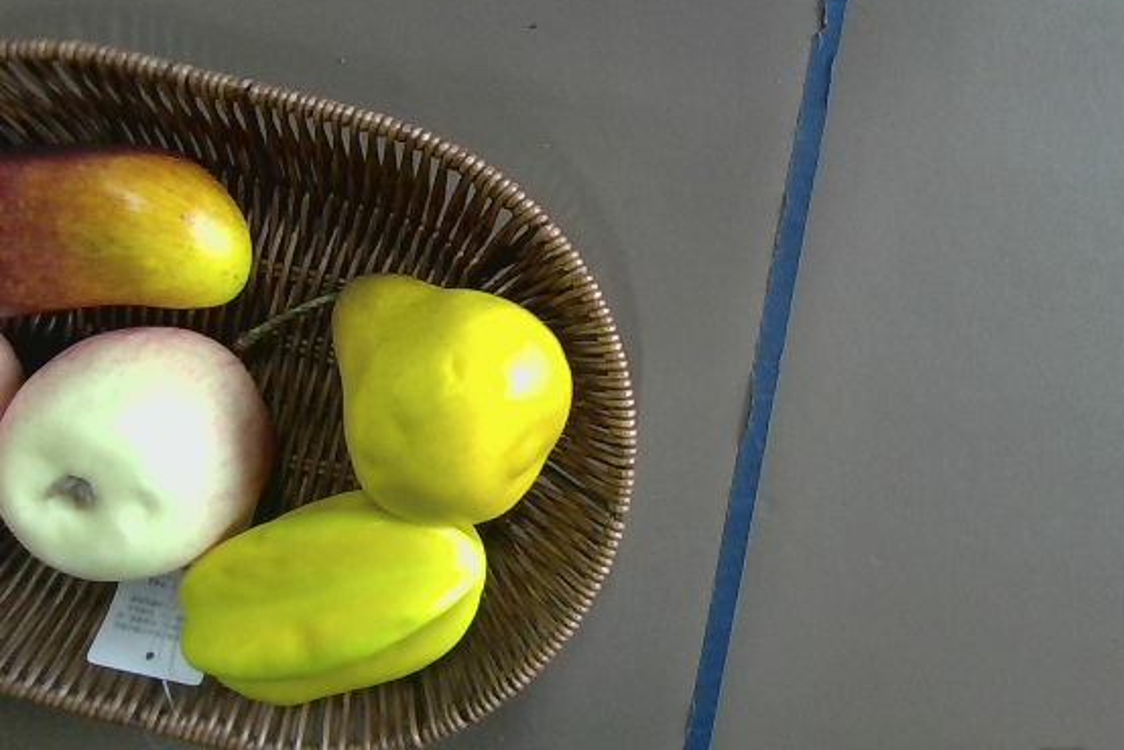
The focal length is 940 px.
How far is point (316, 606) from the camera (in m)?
0.303
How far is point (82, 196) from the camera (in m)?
0.297
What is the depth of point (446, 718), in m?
0.334
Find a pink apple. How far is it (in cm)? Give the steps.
Position in the image: (137, 435)
Edges: (136, 328), (136, 578)
Apparent size = 578 - 328 = 250 px
True size ≈ 8.0 cm
Depth = focal length * true size / apparent size = 940 * 8.0 / 250 = 30.1 cm
